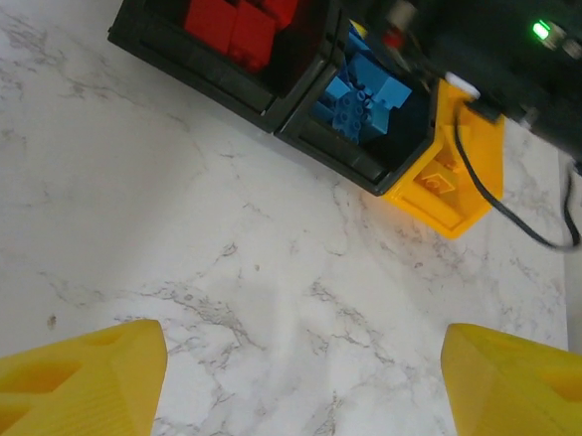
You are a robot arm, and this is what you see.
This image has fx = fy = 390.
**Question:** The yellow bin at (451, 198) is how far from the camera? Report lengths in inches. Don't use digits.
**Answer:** Sixteen inches.

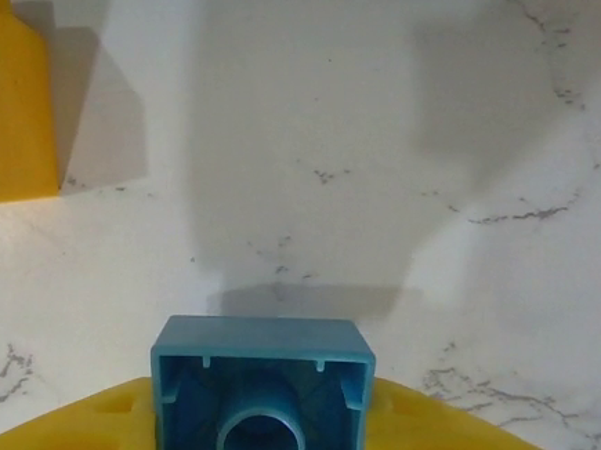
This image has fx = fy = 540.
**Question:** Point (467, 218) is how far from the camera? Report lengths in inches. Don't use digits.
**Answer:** Four inches.

